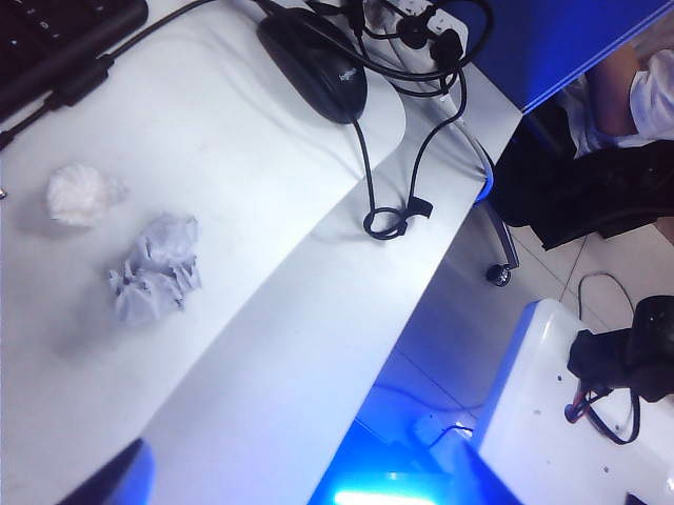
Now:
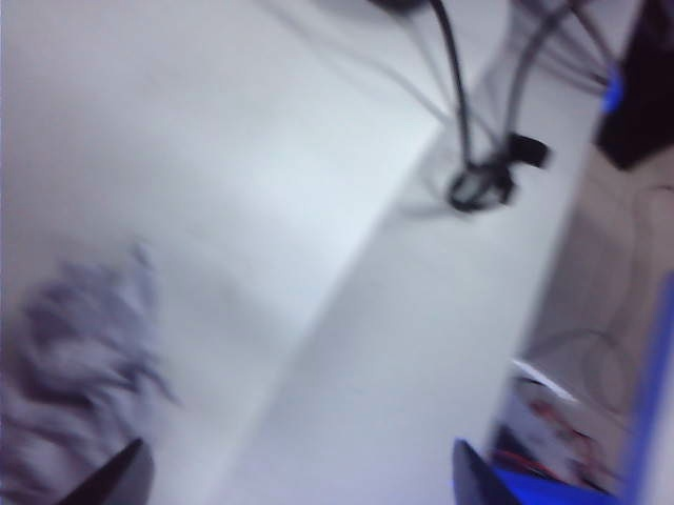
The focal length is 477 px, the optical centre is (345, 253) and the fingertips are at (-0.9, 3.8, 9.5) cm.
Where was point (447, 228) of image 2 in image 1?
[365, 248]
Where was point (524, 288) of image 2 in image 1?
[414, 293]
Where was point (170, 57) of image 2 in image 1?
[212, 133]
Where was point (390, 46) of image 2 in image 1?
[332, 140]
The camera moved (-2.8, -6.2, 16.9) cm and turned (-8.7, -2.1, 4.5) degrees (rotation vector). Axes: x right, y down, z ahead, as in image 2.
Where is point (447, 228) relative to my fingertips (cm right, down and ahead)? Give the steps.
Same point in image 1: (365, 248)
Lens distortion: small
With the camera's turn undone = (365, 248) rotated by (8.7, 2.1, -4.5) degrees = (380, 173)
Disparity in x = 380 − 447 = -67 px
Pixels from centre = 380 − 345 = 35 px
Depth = (focal length × move right − pixels from centre × move ahead) / disparity = (477 × (-2.8) − 35 × 16.9) / (-67) = (-1335.6 − 591.5) / (-67) = -1927.1 / (-67) = 28.8 cm
Right of the camera = (x − centre x) × depth / focal length = (447 − 345) × 28.8 / 477 = 6.2 cm
Down from the camera = (y − centre y) × depth / focal length = (228 − 253) × 28.8 / 477 = -1.5 cm
From the fingertips = (right, down, depth) − fingertips = (6.2, -1.5, 28.8) − (-0.9, 3.8, 9.5) = (7.1, -5.3, 19.3) cm
If I closed now, would that point be between the fingertips? no
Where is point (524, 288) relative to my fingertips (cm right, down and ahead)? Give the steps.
Same point in image 1: (414, 293)
Lens distortion: small
With the camera's turn undone = (414, 293) rotated by (8.7, 2.1, -4.5) degrees = (432, 214)
Disparity in x = 432 − 524 = -92 px
Pixels from centre = 432 − 345 = 87 px
Depth = (focal length × move right − pixels from centre × move ahead) / disparity = (477 × (-2.8) − 87 × 16.9) / (-92) = (-1335.6 − 1470.3) / (-92) = -2805.9 / (-92) = 30.5 cm
Right of the camera = (x − centre x) × depth / focal length = (524 − 345) × 30.5 / 477 = 11.4 cm
Down from the camera = (y − centre y) × depth / focal length = (288 − 253) × 30.5 / 477 = 2.2 cm
From the fingertips = (right, down, depth) − fingertips = (11.4, 2.2, 30.5) − (-0.9, 3.8, 9.5) = (12.3, -1.6, 21.0) cm
If I closed now, would that point be between the fingertips? no
